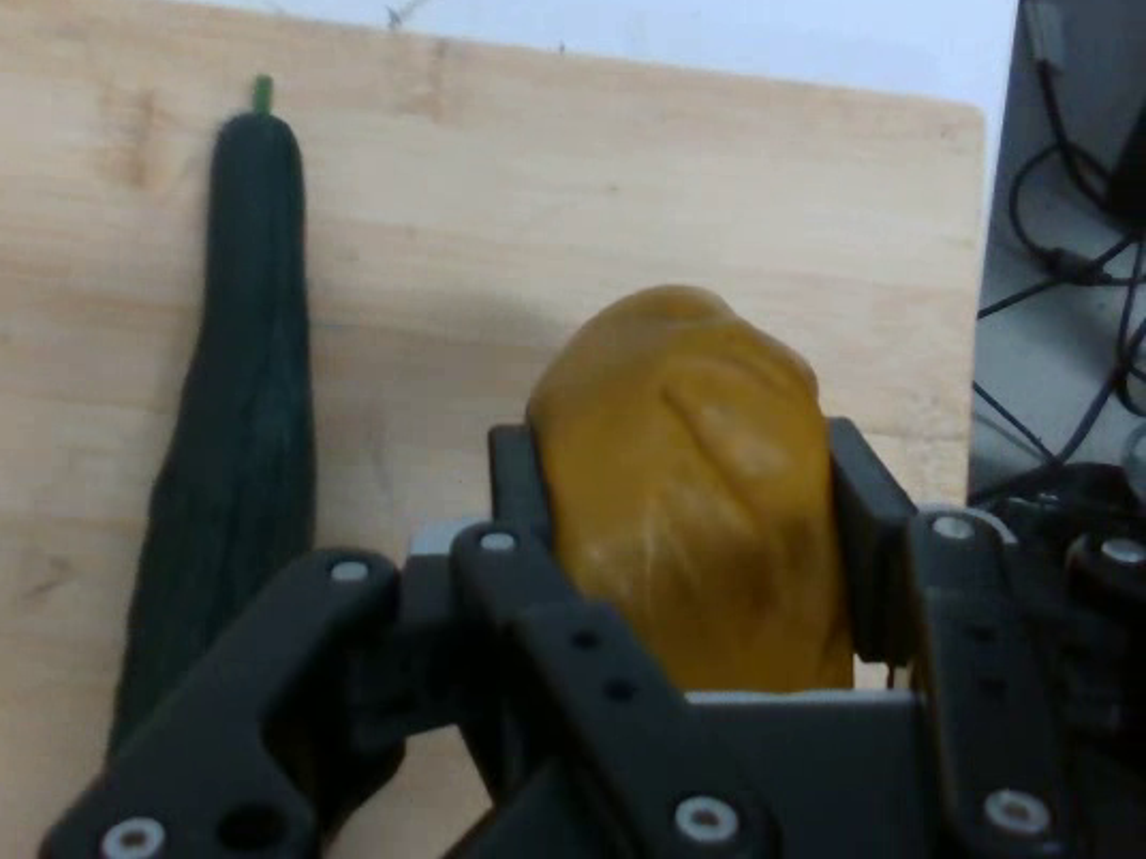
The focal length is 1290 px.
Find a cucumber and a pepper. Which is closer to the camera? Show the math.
Cucumber: at (231, 505), depth ≈ 24.7 cm
Pepper: at (678, 422), depth ≈ 18.0 cm
Comparison: 18.0 < 24.7
Answer: pepper
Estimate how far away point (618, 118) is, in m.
0.298
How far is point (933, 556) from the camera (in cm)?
14.0
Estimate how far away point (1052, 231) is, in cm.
93.7
